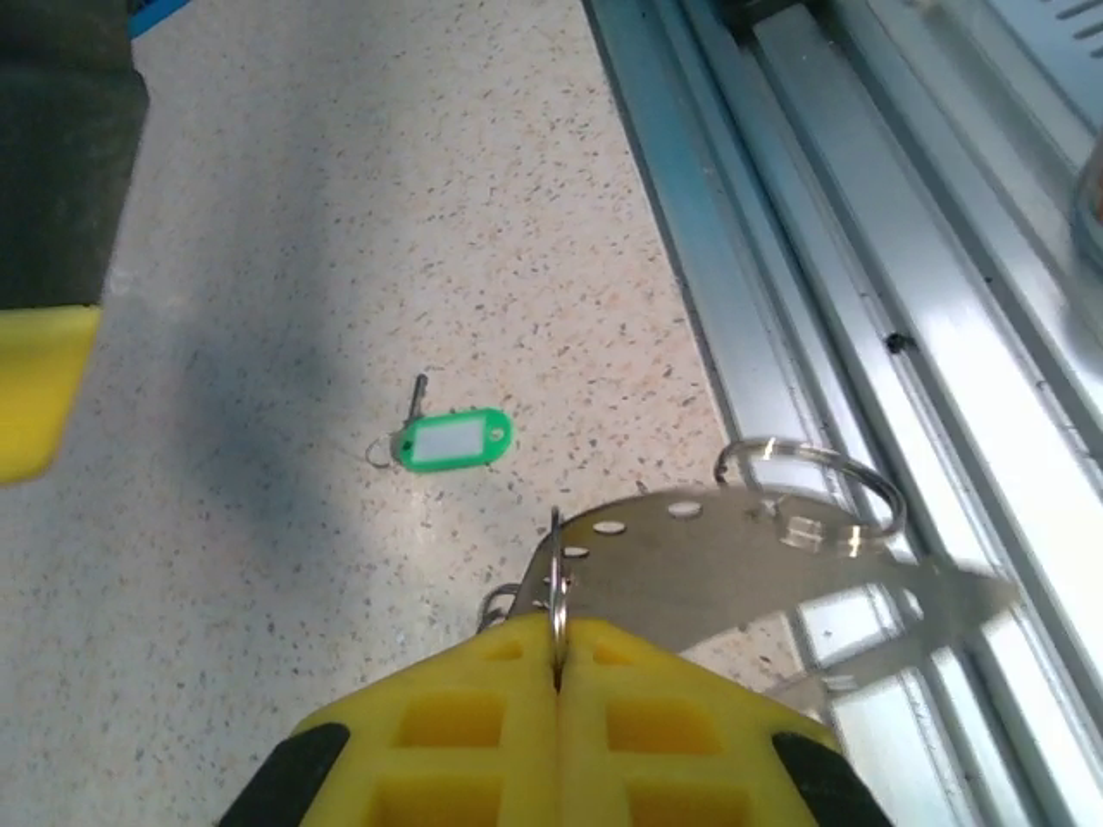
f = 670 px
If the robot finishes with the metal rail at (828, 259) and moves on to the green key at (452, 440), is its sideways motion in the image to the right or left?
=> left
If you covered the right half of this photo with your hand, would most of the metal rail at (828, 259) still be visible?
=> no
